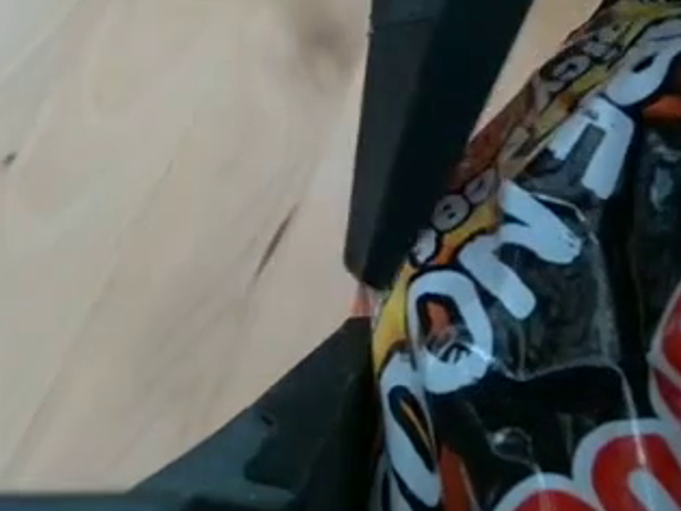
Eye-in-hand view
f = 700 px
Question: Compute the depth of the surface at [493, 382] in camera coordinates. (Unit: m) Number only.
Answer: 0.071

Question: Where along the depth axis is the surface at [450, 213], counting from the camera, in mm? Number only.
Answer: 92

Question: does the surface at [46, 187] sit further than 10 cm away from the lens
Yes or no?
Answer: Yes.

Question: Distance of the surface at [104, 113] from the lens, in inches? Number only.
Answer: 9.5

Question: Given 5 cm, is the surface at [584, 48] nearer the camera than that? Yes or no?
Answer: No.

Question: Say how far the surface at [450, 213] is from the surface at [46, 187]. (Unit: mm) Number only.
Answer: 172

